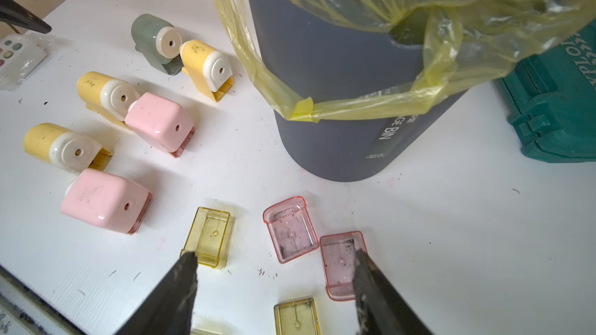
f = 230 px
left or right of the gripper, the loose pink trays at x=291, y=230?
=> right
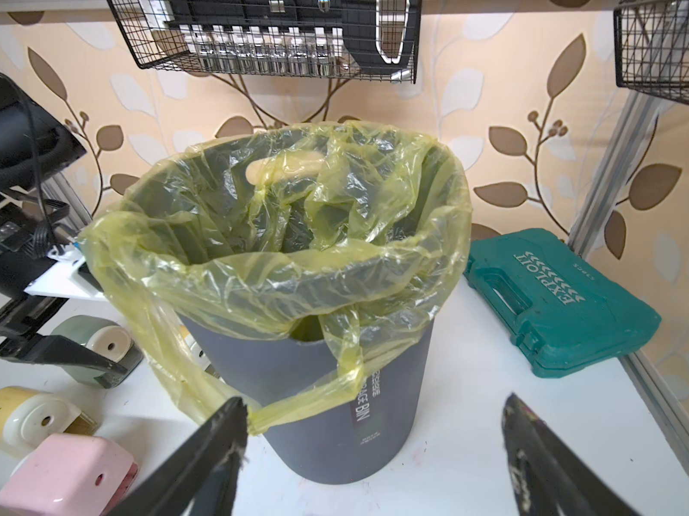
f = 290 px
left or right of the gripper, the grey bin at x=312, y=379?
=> left
